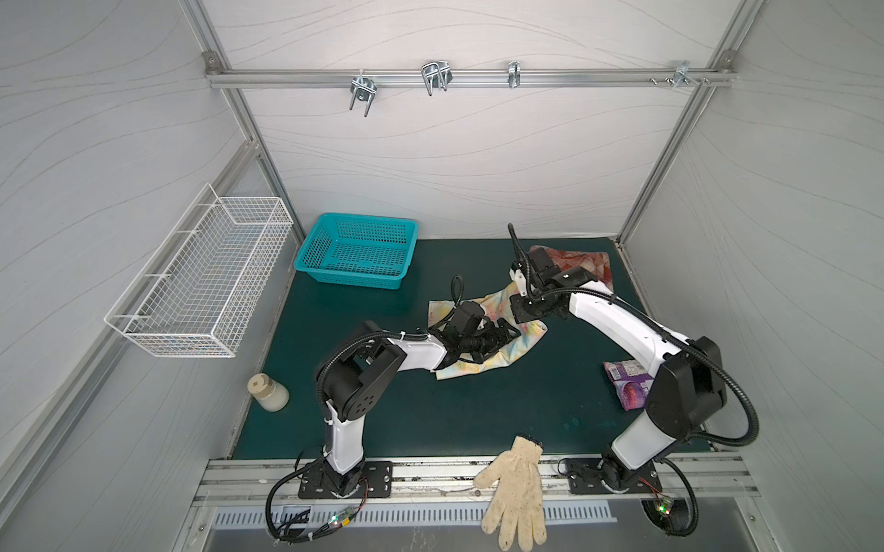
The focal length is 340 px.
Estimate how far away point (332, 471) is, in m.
0.630
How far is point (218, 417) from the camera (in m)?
0.807
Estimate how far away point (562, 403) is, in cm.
87.0
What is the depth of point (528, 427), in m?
0.830
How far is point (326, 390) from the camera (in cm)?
50.8
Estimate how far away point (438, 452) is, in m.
0.794
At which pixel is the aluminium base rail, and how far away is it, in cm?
(228, 480), 76.4 cm
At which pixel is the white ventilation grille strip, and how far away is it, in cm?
(555, 511), 72.0 cm
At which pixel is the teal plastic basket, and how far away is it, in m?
(355, 250), 1.205 m
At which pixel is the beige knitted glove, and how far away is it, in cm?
(516, 505), 71.9 cm
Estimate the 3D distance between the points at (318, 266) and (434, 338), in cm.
61.8
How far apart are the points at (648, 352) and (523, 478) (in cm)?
45.3
